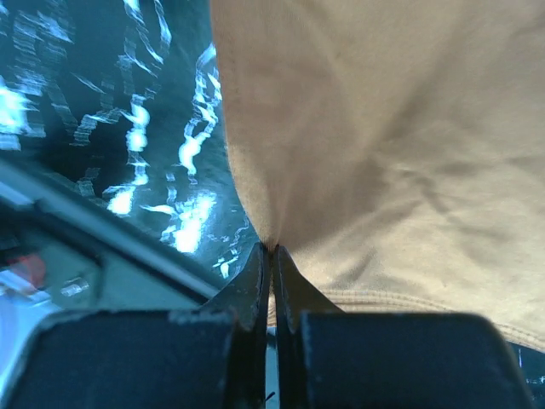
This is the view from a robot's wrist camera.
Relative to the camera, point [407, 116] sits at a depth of 0.15 meters.
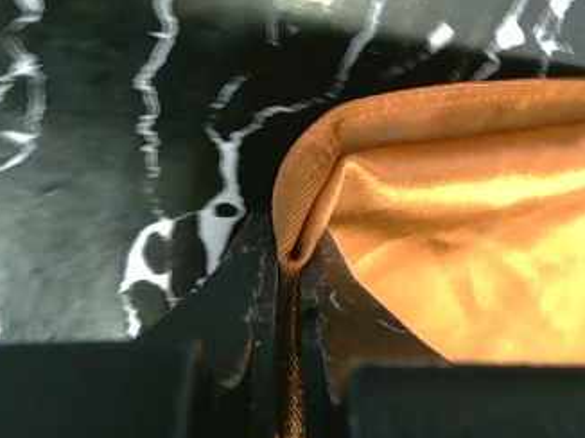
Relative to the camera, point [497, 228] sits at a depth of 0.19 meters.
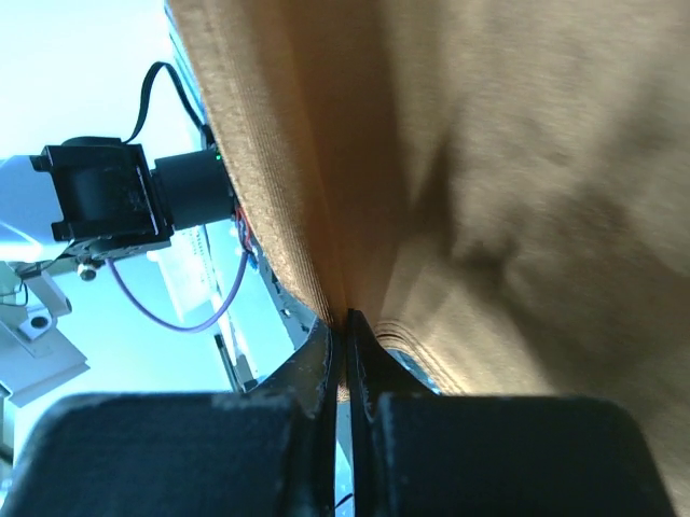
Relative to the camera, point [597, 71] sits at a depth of 0.07 meters.
